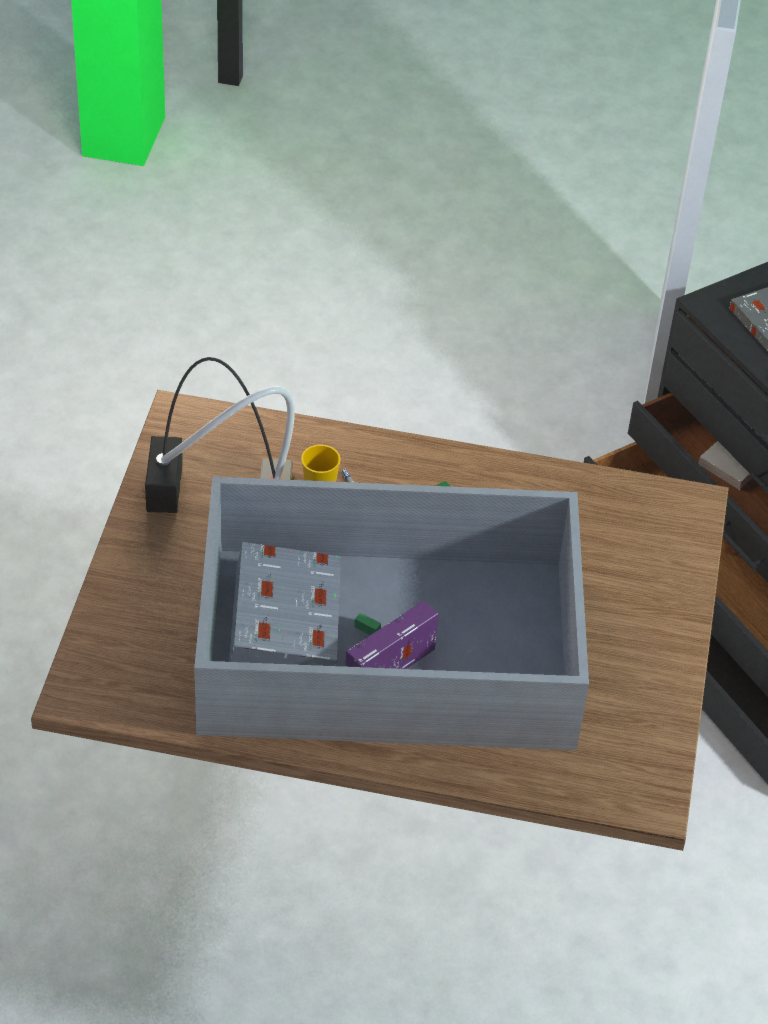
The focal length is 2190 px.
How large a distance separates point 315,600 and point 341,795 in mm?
817

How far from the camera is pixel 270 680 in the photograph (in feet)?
10.953

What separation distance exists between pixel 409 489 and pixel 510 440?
1.377 meters

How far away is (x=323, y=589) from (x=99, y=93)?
2.239m

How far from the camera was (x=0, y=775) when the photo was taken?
13.964 feet

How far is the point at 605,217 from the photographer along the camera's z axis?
18.001 ft

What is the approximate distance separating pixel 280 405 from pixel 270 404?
2.3 cm

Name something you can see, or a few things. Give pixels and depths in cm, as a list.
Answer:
- box (398, 641): 347.2 cm
- block (366, 624): 358.1 cm

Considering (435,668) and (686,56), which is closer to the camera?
(435,668)

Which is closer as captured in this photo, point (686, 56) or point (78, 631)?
point (78, 631)

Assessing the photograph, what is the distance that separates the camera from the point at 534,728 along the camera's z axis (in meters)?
3.417

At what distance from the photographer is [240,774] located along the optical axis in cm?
428.4

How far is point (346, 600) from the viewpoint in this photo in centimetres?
364.1

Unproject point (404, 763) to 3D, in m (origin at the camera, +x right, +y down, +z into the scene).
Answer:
(0.032, 0.393, 3.425)

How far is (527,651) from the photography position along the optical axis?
11.762 ft

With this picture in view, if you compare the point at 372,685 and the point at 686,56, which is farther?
the point at 686,56

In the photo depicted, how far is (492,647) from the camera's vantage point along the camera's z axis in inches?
141.24

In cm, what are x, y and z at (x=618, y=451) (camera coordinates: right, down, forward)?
(49.8, -12.8, 464.8)
